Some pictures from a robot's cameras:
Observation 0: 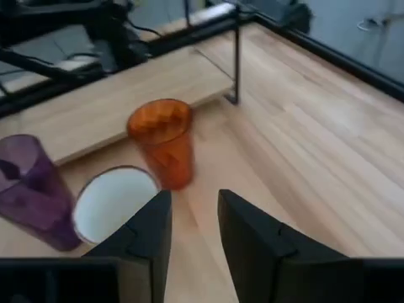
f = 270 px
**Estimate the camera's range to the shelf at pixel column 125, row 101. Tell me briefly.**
About 51.3 cm from the camera.

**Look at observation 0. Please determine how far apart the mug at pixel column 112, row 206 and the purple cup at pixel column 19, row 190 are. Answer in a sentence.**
I get 9.2 cm.

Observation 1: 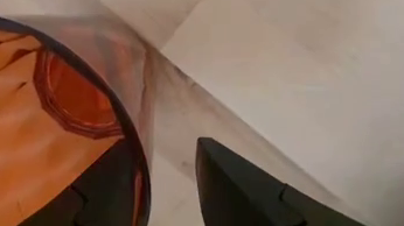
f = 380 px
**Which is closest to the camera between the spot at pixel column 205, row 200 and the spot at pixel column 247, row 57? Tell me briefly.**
Looks like the spot at pixel column 205, row 200.

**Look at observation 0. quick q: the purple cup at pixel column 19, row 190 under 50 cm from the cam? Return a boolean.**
true

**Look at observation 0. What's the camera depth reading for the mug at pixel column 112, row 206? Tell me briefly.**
Roughly 26.2 cm from the viewpoint.

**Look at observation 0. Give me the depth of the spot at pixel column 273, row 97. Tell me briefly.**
About 51.9 cm from the camera.

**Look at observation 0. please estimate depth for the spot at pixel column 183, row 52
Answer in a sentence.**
It's 61.0 cm away.

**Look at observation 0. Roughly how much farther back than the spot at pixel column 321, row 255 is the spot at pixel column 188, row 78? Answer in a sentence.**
That's about 47.3 cm.

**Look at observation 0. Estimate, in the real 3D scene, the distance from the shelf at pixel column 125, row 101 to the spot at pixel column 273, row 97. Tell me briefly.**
Best guess: 27.8 cm.

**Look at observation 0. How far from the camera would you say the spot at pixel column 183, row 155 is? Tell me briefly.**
35.4 cm.

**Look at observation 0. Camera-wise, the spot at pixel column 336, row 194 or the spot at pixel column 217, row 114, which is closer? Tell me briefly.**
Going with the spot at pixel column 336, row 194.

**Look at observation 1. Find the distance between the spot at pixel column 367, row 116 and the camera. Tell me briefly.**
20.9 cm, roughly.

